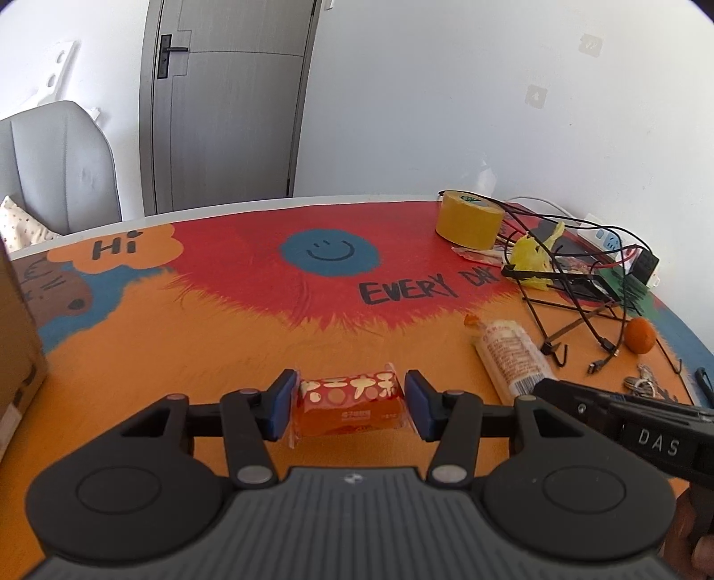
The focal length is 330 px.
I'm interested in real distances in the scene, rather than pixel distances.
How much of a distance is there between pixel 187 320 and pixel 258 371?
69 mm

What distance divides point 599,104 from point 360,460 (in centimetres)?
75.8

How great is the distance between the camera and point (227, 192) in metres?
1.717

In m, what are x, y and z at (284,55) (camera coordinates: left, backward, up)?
(0.355, -1.373, 1.267)

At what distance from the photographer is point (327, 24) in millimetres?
1225

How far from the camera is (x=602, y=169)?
499 mm

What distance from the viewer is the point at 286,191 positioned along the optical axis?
6.240 ft

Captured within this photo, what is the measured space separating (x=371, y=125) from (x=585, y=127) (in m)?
0.821

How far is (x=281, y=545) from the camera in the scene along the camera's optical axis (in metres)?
0.041

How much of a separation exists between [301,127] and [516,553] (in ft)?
6.313

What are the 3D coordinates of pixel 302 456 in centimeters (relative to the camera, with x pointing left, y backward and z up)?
(2.5, -15.2, -7.9)

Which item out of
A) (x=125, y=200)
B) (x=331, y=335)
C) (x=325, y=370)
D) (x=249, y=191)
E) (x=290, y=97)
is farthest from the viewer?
(x=249, y=191)

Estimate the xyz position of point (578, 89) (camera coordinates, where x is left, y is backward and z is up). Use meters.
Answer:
(-0.482, -0.483, 0.447)

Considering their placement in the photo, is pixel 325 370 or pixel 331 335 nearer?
pixel 325 370

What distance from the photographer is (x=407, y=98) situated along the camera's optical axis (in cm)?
94.6

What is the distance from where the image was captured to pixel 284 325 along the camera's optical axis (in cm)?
22.7

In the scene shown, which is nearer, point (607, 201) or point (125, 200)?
point (607, 201)

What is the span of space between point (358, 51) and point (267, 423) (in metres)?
1.457

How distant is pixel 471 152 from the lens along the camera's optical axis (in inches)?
31.38

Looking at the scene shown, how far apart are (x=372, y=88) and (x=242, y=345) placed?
1.214 m

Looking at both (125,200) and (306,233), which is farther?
(125,200)

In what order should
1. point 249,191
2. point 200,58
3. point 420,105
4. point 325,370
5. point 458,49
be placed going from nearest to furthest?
point 325,370 < point 458,49 < point 420,105 < point 200,58 < point 249,191

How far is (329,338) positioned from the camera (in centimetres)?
22.4
